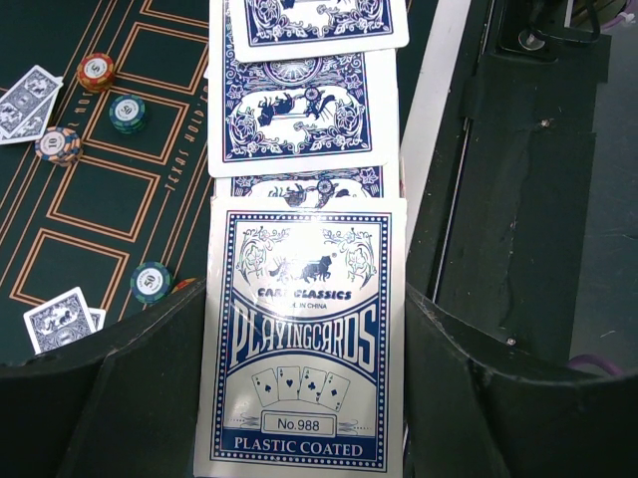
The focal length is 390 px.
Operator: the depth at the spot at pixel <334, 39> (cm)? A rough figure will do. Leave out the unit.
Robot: 14
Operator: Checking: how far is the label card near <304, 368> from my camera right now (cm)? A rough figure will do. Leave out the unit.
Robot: 12
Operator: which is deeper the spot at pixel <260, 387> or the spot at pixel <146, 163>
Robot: spot at pixel <146, 163>
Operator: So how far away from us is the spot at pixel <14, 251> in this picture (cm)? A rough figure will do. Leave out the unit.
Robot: 42
